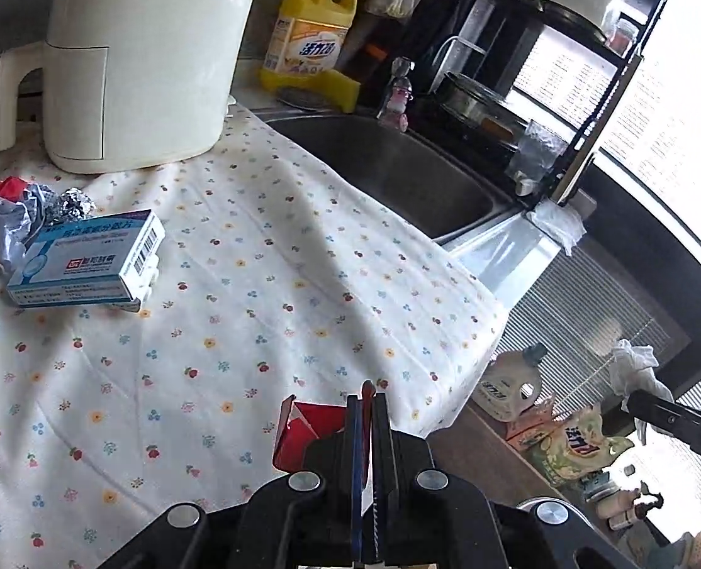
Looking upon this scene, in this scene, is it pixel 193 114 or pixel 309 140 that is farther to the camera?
pixel 309 140

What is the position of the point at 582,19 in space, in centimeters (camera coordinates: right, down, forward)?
(38.4, -45.9, 45.2)

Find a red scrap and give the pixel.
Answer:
(309,431)

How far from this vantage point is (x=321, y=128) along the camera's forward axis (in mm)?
614

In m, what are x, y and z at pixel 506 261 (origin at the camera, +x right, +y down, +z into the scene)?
(0.191, -0.030, 0.447)

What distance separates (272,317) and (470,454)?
97.7 centimetres

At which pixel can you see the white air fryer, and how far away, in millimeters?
(141, 31), 231 millimeters

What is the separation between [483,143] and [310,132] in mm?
297

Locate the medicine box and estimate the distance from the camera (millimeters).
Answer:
[89,259], 193 millimeters

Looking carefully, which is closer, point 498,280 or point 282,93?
point 498,280

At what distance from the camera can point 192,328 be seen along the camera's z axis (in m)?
0.24

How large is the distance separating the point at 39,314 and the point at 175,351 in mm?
105

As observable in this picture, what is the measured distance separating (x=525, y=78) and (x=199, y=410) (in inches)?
36.11

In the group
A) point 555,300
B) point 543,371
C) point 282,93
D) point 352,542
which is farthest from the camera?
point 543,371

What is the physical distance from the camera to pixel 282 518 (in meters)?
0.06

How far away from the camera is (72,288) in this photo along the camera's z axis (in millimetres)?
185

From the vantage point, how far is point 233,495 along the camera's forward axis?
0.562ft

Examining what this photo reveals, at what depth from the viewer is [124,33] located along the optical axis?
224 mm

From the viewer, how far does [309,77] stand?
2.021 ft

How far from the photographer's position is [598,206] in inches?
27.73

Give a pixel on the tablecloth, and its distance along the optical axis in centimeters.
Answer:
[248,283], 28.2 centimeters
